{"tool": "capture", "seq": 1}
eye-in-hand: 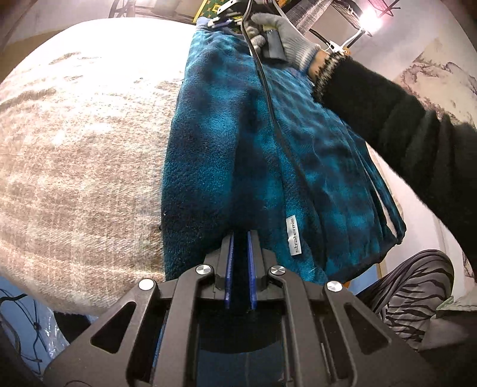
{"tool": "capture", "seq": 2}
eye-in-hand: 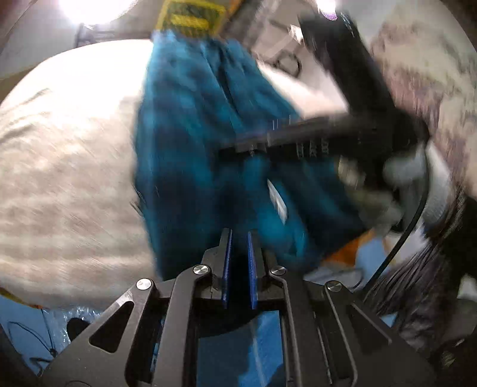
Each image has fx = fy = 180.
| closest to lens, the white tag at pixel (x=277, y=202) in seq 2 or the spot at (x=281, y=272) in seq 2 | The spot at (x=281, y=272) in seq 2. |
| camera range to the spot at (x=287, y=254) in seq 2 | 14.3 centimetres. |
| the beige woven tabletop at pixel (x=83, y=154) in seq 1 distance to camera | 11.3 centimetres. |
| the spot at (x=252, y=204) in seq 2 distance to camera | 15.6 centimetres. |
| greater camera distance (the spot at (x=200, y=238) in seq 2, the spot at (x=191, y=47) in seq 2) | The spot at (x=191, y=47) in seq 2. |
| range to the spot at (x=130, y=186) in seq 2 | 14.8 centimetres. |
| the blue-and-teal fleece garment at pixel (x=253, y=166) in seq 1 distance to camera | 15.8 centimetres. |
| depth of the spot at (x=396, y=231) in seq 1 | 39.8 centimetres. |
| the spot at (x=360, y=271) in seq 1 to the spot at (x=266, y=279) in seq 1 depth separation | 9.9 centimetres. |
